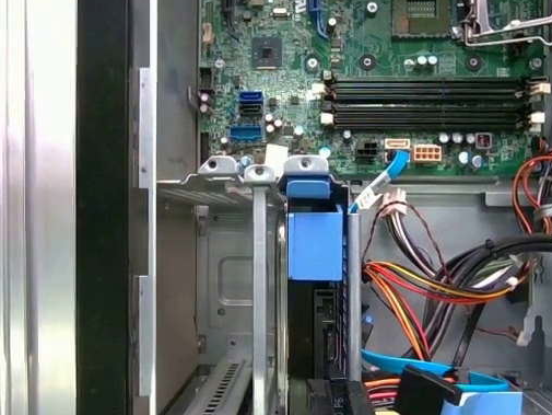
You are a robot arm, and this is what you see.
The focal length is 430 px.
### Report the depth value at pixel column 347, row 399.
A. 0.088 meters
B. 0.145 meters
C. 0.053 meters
B. 0.145 meters

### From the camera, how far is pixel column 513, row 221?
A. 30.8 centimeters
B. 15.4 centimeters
A. 30.8 centimeters

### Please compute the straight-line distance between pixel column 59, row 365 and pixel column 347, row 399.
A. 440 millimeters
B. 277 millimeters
B. 277 millimeters

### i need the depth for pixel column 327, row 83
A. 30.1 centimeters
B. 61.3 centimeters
A. 30.1 centimeters

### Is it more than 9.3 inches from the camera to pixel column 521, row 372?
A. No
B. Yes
B. Yes

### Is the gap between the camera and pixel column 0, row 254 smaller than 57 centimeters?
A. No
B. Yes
B. Yes

